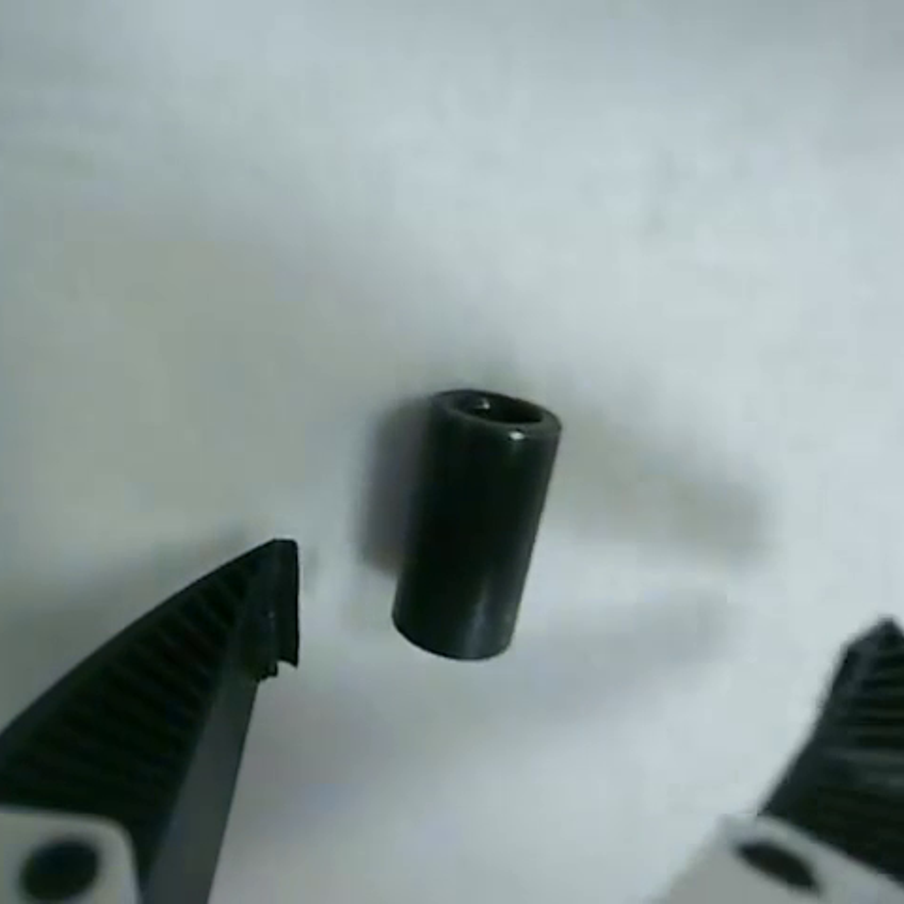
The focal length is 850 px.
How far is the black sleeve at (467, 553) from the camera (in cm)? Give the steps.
True size ≈ 3.6 cm
Opposite edges: (446, 658), (499, 394)
Size in pixels = √((499 − 446)² + (658 − 394)²) = 269 px
Depth = focal length × true size / size in pixels = 850 × 3.6 / 269 = 11.4 cm
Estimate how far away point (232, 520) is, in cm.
12.6
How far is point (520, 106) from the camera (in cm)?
10.5
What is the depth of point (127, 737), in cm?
9.0
